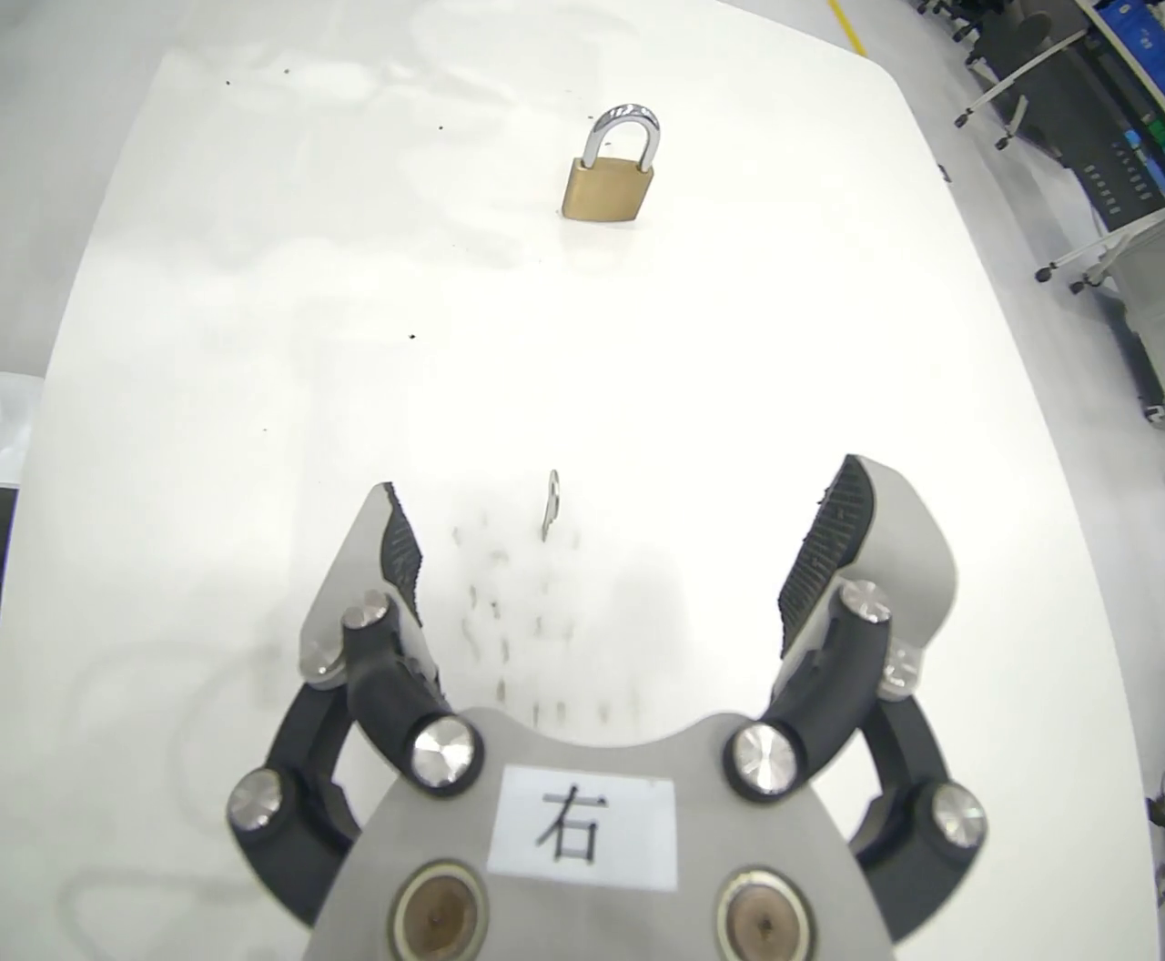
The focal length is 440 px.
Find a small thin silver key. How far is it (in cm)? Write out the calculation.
Position in the image: (551, 505)
Edges: (547, 536), (557, 471)
Apparent span = sqrt((557 - 547)^2 + (536 - 471)^2) = 66 px
Physical span: about 2.9 cm
Distance = focal length * physical span / apparent span = 440 * 2.9 / 66 = 19.3 cm
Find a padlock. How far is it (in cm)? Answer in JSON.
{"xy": [610, 177], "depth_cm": 22.6}
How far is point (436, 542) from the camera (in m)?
0.174
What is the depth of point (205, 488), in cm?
15.8
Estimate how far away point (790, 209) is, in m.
0.305
